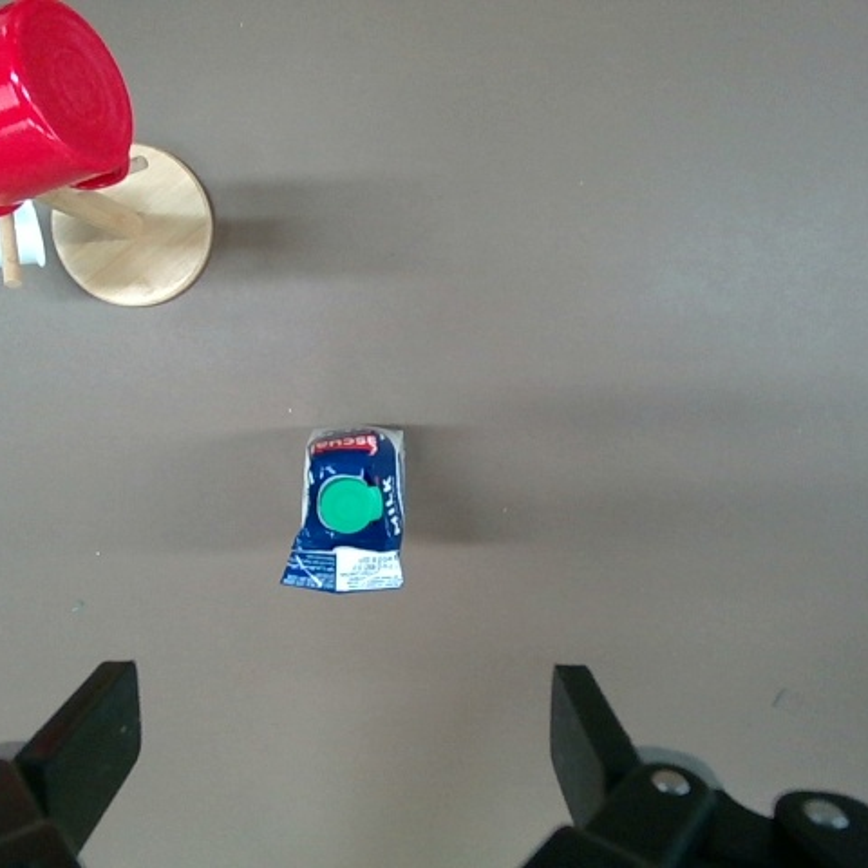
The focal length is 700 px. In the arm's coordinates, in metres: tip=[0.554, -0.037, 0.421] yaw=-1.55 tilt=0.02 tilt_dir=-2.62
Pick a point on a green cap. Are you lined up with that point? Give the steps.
Green cap: pixel (349, 501)
Spot straight below the gripper: (367, 509)
Gap right in the image ≈ -0.010 m
Gap up in the image ≈ 0.005 m
Image right, in the arm's axes = (cos(yaw), sin(yaw)) = (cos(-1.55), sin(-1.55)) = (0.021, -1.000)
Image up, in the arm's axes = (-sin(yaw), cos(yaw)) = (1.000, 0.021)
Move = gap right * image right + gap up * image up = -0.010 * (0.021, -1.000) + 0.005 * (1.000, 0.021) = (0.005, 0.010) m
Target = tip + move = (0.554, -0.037) + (0.005, 0.010) = (0.559, -0.027) m
Length of the move = sqrt(0.005^2 + 0.010^2) = 0.011 m
Lined up (within 0.02 m)? 0.011 < 0.02, so yes
